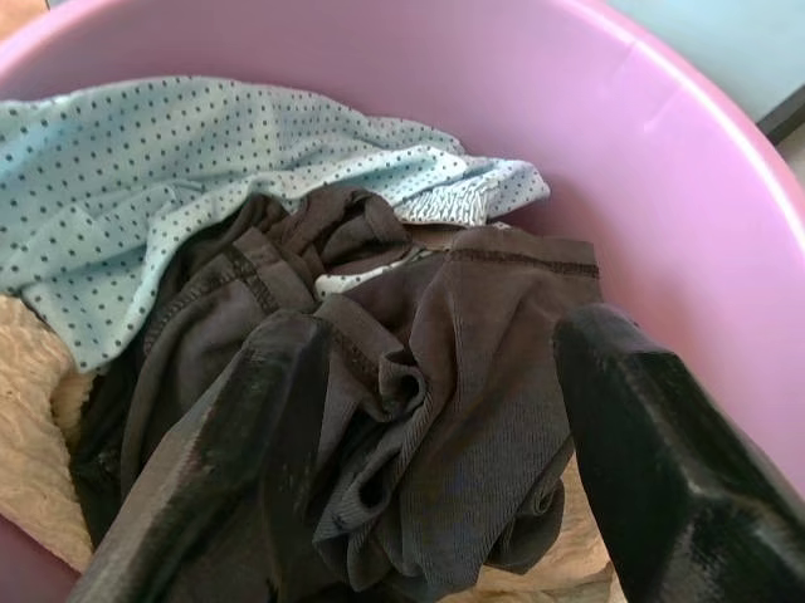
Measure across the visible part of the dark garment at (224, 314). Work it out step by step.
Real size: about 14.0 cm
Edge pixels: (71, 458), (357, 190)
Apparent size = sqrt((357 - 71)^2 + (458 - 190)^2) = 392 px
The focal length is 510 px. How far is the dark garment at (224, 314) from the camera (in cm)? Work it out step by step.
Depth = focal length * real size / apparent size = 510 * 14.0 / 392 = 18.2 cm
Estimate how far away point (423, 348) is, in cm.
14.8
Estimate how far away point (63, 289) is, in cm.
16.7
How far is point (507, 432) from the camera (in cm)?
14.7
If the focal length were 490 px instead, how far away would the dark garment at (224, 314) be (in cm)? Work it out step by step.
Depth = focal length * real size / apparent size = 490 * 14.0 / 392 = 17.5 cm
